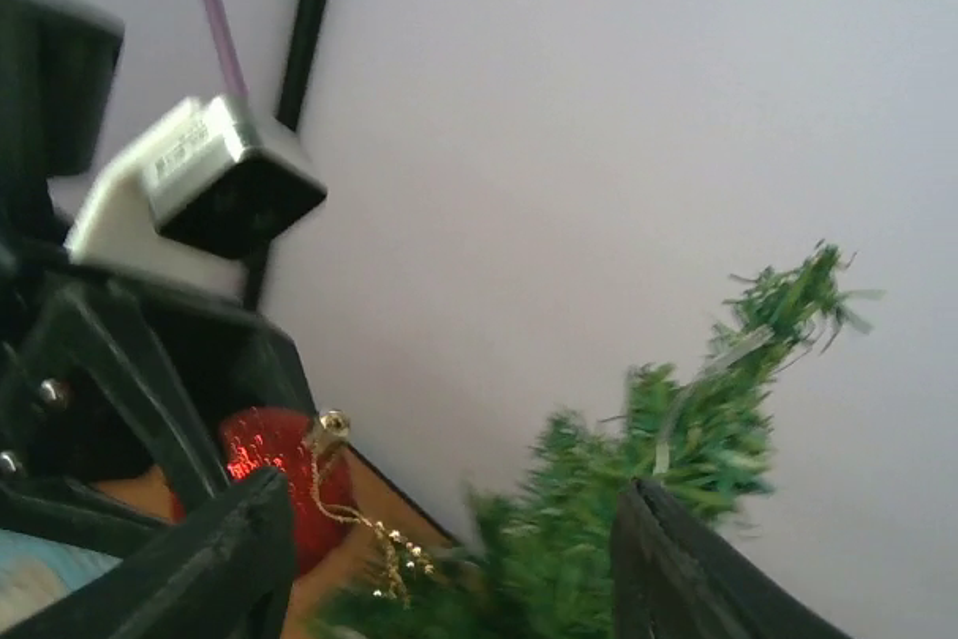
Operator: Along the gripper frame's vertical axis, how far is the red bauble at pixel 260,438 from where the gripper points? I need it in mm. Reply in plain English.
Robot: Move the gripper 37mm down.
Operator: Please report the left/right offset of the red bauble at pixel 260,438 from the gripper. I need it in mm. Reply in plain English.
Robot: I'd say 52mm left.
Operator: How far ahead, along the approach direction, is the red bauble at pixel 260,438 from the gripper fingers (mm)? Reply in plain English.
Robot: About 54mm along the axis.
